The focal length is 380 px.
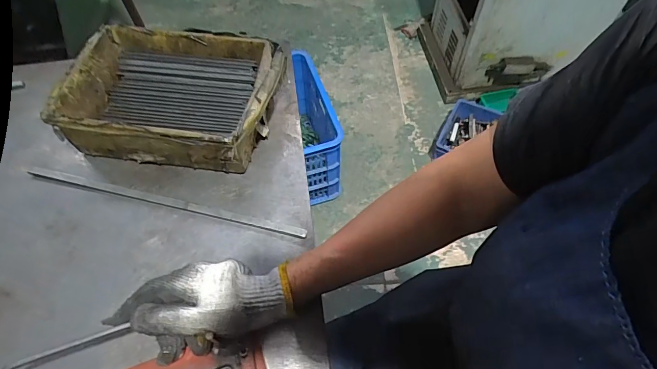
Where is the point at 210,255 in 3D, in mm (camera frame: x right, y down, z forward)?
(-133, 81, 433)

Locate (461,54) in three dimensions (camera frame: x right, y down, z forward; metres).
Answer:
(0.474, -0.461, 1.357)

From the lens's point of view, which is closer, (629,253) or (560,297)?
(629,253)

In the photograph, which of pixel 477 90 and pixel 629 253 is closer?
pixel 629 253

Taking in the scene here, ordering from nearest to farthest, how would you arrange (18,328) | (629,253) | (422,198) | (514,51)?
(629,253)
(422,198)
(18,328)
(514,51)

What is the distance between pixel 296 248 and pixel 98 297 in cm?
21.5

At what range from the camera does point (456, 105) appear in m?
1.34

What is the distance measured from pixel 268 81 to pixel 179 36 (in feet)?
0.52

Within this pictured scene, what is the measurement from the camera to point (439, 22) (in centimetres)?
149.5

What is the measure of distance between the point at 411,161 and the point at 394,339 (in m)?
0.96

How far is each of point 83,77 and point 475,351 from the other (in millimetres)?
538

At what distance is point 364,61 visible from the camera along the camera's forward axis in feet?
5.27

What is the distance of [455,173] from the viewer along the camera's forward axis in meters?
0.34

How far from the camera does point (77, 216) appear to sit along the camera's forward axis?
17.89 inches

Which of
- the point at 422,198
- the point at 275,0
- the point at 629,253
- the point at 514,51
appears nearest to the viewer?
the point at 629,253

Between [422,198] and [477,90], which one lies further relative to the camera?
[477,90]

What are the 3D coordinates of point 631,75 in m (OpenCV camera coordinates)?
(0.162, -0.058, 0.204)

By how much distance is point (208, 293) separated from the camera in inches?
13.13

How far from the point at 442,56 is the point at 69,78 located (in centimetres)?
132.5

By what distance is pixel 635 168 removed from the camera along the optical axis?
19.4 centimetres

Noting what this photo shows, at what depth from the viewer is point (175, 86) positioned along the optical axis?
518mm

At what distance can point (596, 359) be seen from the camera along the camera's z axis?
0.19 meters

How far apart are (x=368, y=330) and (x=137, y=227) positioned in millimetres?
303
